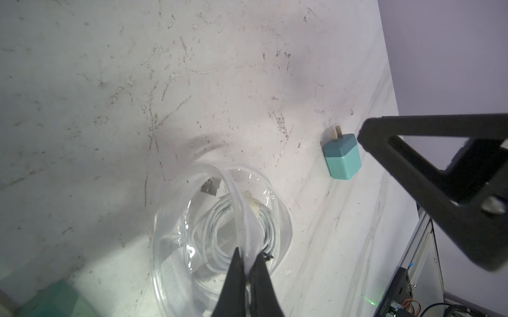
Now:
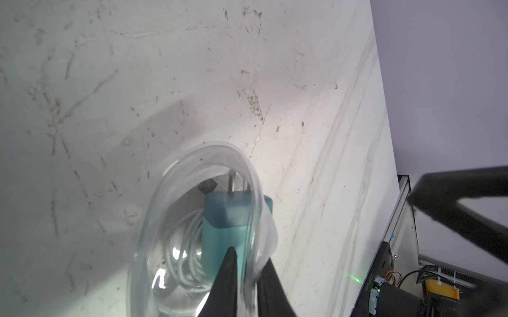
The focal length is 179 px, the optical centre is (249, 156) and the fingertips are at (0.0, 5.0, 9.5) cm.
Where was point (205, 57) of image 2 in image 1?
[247, 87]
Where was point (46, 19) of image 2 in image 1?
[156, 63]
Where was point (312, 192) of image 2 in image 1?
[328, 204]
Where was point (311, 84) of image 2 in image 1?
[328, 109]
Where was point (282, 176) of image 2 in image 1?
[301, 185]
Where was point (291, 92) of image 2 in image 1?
[312, 116]
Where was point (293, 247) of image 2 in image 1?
[308, 252]
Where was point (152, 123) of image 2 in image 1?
[209, 133]
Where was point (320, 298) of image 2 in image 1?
[333, 308]
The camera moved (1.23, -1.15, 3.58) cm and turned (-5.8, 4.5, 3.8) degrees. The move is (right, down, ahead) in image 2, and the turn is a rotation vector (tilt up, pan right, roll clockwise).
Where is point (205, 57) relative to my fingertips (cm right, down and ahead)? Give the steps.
In image 1: (247, 87)
Lens distortion: small
With the camera's turn undone = (247, 87) rotated by (5.8, -4.5, -3.8) degrees = (227, 66)
Parallax in x = 227 − 205 = 22 px
Pixels from centre = 227 − 249 = -22 px
Depth = (focal length × move right − pixels from centre × move ahead) ÷ parallax = (179 × 1.23 − (-22) × 3.58) ÷ 22 = (220.17 − (-78.76)) ÷ 22 = 298.93 ÷ 22 = 13.6 cm
Right of the camera ≈ -3.3 cm
Down from the camera ≈ -7.0 cm
From the fingertips = (right, down, depth) − fingertips = (-3.3, -7.0, 13.6) − (0.0, 5.0, 9.5) = (-3.3, -12.0, 4.1) cm
Between the fingers? no
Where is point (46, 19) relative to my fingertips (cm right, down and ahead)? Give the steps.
In image 1: (156, 63)
Lens distortion: small
With the camera's turn undone = (156, 63) rotated by (5.8, -4.5, -3.8) degrees = (123, 41)
Parallax in x = 123 − 46 = 77 px
Pixels from centre = 123 − 249 = -126 px
Depth = (focal length × move right − pixels from centre × move ahead) ÷ parallax = (179 × 1.23 − (-126) × 3.58) ÷ 77 = (220.17 − (-451.08)) ÷ 77 = 671.25 ÷ 77 = 8.7 cm
Right of the camera ≈ -9.9 cm
Down from the camera ≈ -6.3 cm
From the fingertips = (right, down, depth) − fingertips = (-9.9, -6.3, 8.7) − (0.0, 5.0, 9.5) = (-9.9, -11.3, -0.8) cm
Between the fingers? no
